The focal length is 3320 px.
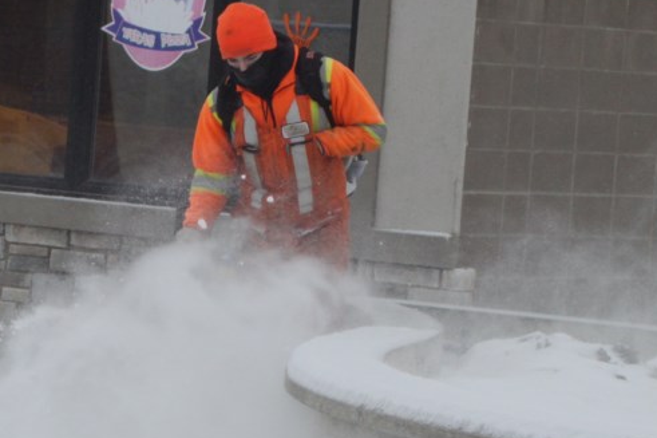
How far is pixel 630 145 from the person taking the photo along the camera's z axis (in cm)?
1843

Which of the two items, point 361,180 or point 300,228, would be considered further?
point 361,180

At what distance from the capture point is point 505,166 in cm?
1779

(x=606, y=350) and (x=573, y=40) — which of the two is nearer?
(x=606, y=350)

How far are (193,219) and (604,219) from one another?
521cm

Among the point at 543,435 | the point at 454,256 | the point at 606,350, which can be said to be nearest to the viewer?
the point at 543,435

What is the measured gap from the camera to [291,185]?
13.9m

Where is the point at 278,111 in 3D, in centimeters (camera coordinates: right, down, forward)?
(-20, -44, 1363)

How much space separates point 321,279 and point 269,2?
190 inches

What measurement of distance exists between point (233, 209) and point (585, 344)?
8.06ft

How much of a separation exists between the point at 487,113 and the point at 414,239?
0.78 meters

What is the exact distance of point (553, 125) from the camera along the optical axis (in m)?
18.0

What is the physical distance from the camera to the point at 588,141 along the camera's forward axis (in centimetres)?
1820

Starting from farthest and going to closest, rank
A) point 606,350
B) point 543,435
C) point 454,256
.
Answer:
point 454,256 > point 606,350 > point 543,435

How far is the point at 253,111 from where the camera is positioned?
44.7 ft

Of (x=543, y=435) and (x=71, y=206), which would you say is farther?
(x=71, y=206)

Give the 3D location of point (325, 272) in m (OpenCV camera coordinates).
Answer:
(-0.01, 0.22, 13.91)

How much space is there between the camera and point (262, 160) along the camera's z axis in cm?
1388

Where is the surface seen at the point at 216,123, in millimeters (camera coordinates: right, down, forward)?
(-466, -393, 13753)

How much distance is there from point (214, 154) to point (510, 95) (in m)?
4.23

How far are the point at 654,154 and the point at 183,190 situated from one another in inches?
105

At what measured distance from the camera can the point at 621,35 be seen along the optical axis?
59.7 ft

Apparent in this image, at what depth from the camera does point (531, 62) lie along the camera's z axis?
17784mm
